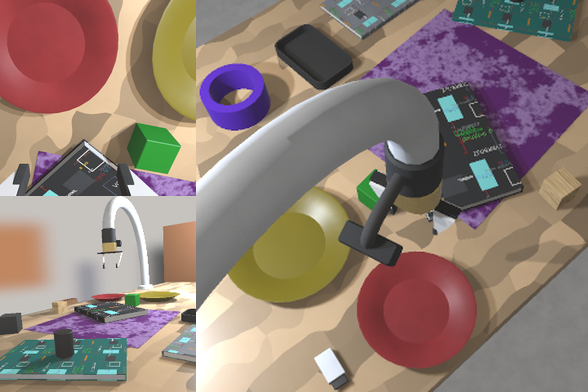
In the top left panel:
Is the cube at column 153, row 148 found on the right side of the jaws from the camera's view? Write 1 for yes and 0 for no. 1
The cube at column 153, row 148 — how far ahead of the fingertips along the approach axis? That'd be 0.101 meters.
